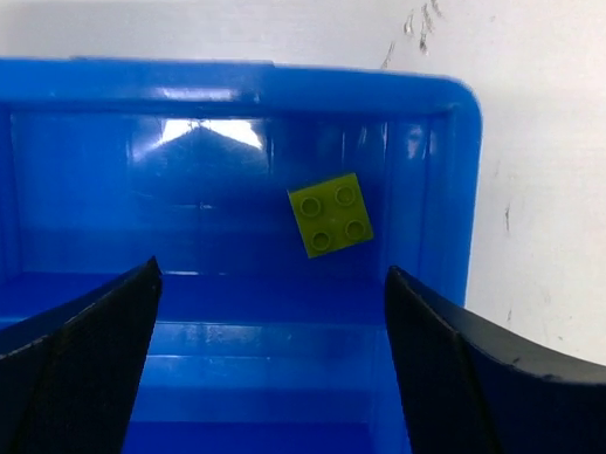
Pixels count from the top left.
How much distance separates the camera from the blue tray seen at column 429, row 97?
~5.5 inches
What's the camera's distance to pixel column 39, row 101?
~5.3 inches
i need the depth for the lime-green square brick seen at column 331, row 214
~8.2 inches
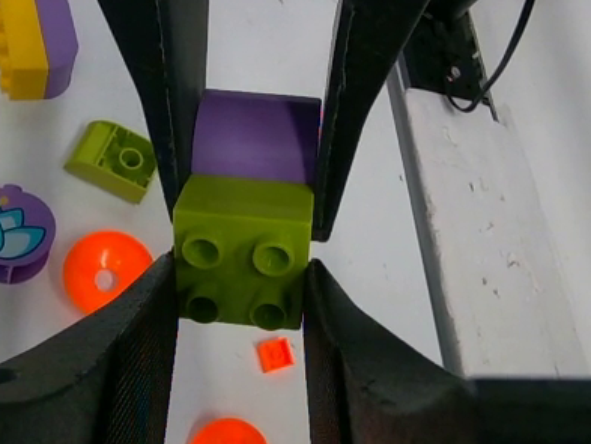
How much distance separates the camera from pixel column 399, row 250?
~16.5 inches
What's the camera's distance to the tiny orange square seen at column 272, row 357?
~13.2 inches
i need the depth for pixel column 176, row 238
~5.2 inches
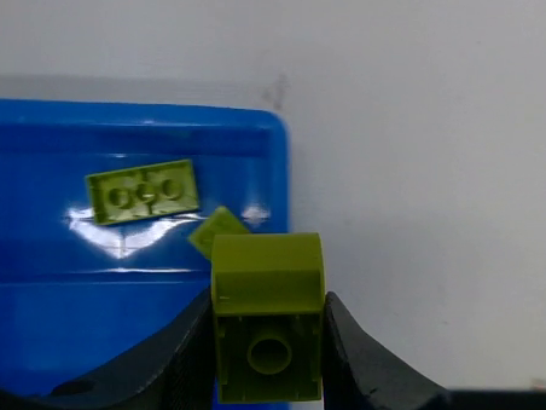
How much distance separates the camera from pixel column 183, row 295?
~12.5 inches
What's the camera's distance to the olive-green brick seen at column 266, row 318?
~5.1 inches
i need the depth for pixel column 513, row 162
~13.9 inches
